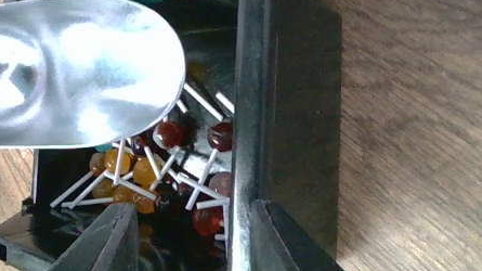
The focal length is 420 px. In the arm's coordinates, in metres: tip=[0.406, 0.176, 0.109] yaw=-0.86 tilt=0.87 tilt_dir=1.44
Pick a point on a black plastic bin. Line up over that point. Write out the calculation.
Black plastic bin: at (266, 39)
Going straight down, the gripper lands at: (227, 219)
Gap right in the picture ≈ 0.012 m
Gap up in the picture ≈ 0.043 m
Picture right, in the arm's axes = (cos(yaw), sin(yaw)) = (cos(-0.86), sin(-0.86)) = (0.652, -0.758)
Picture up, in the arm's axes = (-sin(yaw), cos(yaw)) = (0.758, 0.652)
Move = gap right · picture right + gap up · picture up = 0.012 · (0.652, -0.758) + 0.043 · (0.758, 0.652) = (0.040, 0.019) m
Target = tip + move = (0.406, 0.176) + (0.040, 0.019) = (0.446, 0.195) m
Distance to move = √(0.040² + 0.019²) = 0.044 m
Lined up already (within 0.02 m)? 0.044 ≥ 0.02, so no
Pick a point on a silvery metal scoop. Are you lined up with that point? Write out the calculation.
Silvery metal scoop: at (52, 72)
Going straight down, the gripper lands at: (227, 219)
Gap right in the picture ≈ -0.090 m
Gap up in the picture ≈ 0.049 m
Picture right, in the arm's axes = (cos(yaw), sin(yaw)) = (cos(-0.86), sin(-0.86)) = (0.652, -0.758)
Picture up, in the arm's axes = (-sin(yaw), cos(yaw)) = (0.758, 0.652)
Move = gap right · picture right + gap up · picture up = -0.090 · (0.652, -0.758) + 0.049 · (0.758, 0.652) = (-0.022, 0.100) m
Target = tip + move = (0.406, 0.176) + (-0.022, 0.100) = (0.384, 0.276) m
Distance to move = √((-0.022)² + 0.100²) = 0.102 m
Lined up (within 0.02 m)? 0.102 ≥ 0.02, so no
